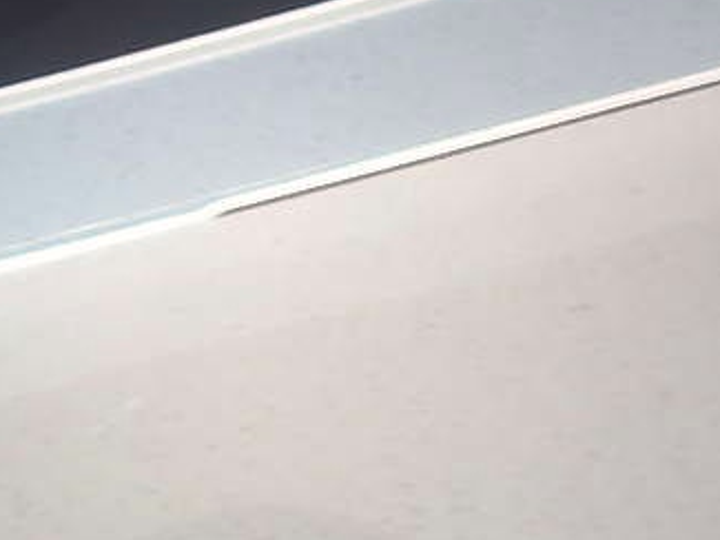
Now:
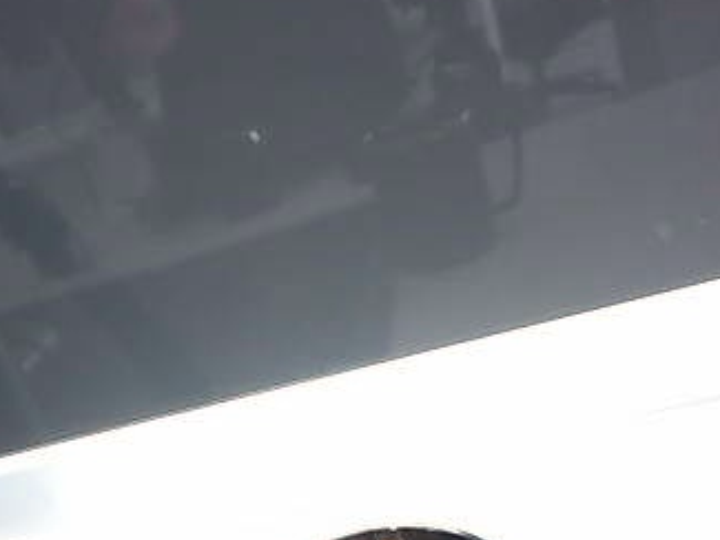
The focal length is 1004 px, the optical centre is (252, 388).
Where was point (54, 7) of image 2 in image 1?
out of view
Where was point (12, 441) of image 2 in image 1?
out of view
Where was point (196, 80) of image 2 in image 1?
out of view
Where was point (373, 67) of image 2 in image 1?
out of view
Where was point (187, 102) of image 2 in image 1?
out of view
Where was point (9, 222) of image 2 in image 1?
out of view
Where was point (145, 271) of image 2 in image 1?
out of view
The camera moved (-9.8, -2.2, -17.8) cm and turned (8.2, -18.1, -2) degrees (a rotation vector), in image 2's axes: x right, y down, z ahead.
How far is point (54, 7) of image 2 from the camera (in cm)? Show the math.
Same point in image 1: out of view, so can't triangulate
Depth by eye ≈ 50.1 cm
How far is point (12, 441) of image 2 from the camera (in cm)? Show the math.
Same point in image 1: out of view, so can't triangulate
Depth by eye ≈ 61.8 cm
